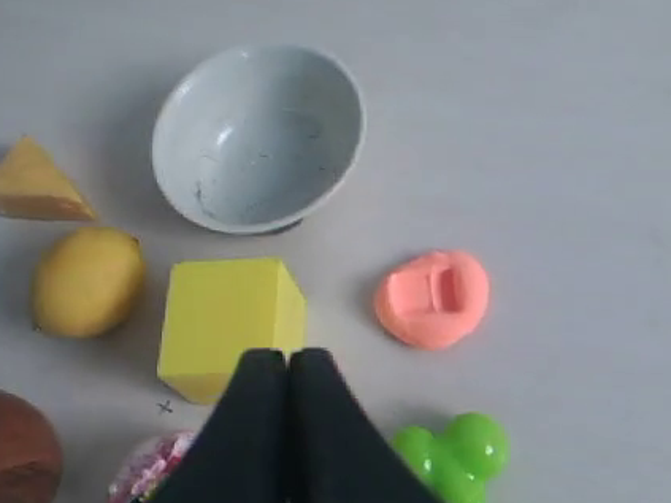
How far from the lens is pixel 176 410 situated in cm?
44.9

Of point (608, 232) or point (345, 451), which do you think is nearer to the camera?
point (345, 451)

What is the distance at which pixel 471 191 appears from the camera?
47.4cm

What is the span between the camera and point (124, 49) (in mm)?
582

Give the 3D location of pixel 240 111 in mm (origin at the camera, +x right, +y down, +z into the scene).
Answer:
(-62, -92, 506)

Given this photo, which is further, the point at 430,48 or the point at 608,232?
the point at 430,48

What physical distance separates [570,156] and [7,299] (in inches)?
14.36

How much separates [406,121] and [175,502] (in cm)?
44.5

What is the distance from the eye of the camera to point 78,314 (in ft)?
1.440

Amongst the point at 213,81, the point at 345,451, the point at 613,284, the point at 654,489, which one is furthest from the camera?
the point at 213,81

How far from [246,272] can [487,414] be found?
144 mm

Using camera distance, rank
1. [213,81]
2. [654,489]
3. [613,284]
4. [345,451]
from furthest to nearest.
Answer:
[213,81], [613,284], [654,489], [345,451]

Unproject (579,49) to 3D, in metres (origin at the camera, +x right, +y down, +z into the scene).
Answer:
(0.154, -0.128, 0.502)

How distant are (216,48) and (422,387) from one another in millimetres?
292

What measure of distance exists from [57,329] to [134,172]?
130mm

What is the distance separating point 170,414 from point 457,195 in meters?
0.211

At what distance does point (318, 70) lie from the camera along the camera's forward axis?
0.476 metres

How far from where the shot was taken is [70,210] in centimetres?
50.8

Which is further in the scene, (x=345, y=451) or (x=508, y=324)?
(x=508, y=324)

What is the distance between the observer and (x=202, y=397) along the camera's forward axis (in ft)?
1.419

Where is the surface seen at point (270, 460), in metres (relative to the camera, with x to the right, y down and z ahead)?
(-0.007, 0.023, 0.087)

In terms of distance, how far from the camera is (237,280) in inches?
16.01

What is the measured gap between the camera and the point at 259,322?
0.394 meters
